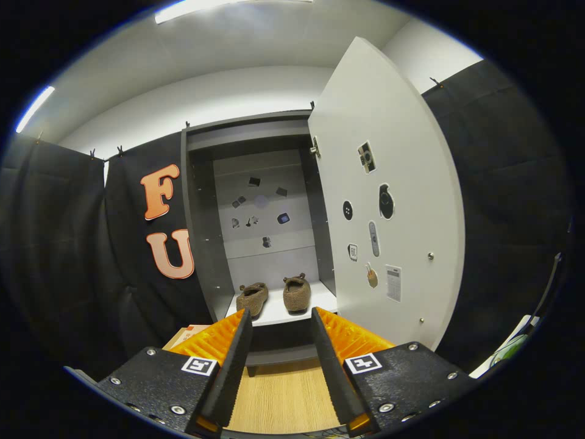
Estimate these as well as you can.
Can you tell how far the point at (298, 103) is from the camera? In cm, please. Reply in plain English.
It's roughly 110.5 centimetres from the lens.
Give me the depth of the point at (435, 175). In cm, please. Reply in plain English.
The depth is 15.4 centimetres.
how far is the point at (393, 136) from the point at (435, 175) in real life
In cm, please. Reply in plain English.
Roughly 8.0 centimetres.
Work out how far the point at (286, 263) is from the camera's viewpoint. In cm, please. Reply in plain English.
74.2 centimetres or so.
